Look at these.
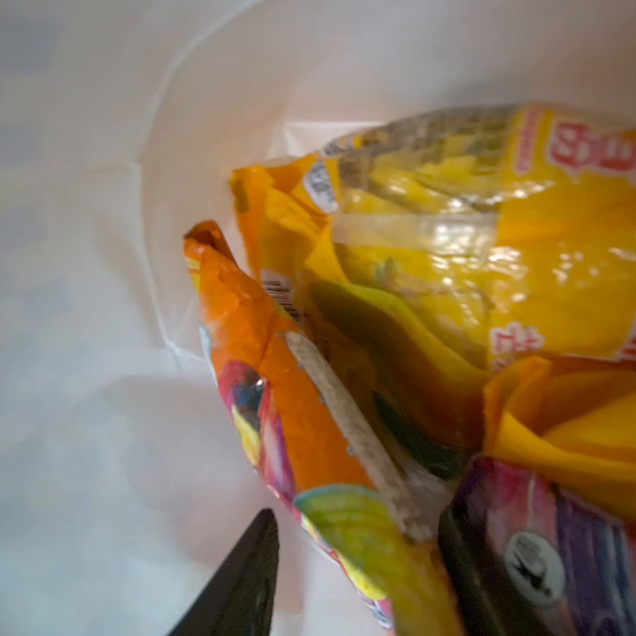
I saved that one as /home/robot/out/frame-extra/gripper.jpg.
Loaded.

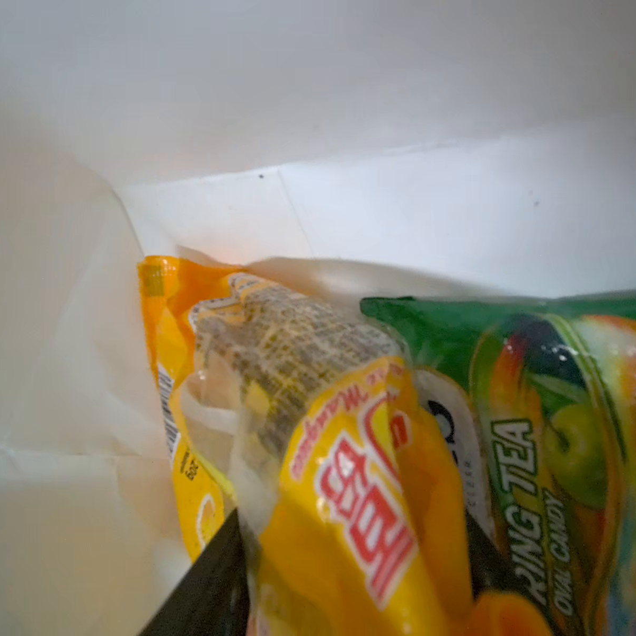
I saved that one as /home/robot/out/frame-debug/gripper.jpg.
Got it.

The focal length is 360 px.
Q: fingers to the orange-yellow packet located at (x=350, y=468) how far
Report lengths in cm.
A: I'd put it at 3.7cm.
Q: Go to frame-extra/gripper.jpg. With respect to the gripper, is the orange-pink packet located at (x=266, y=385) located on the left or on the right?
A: From what I can see, left.
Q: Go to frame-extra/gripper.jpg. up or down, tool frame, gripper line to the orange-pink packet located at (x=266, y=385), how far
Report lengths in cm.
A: You need 3.9cm up.
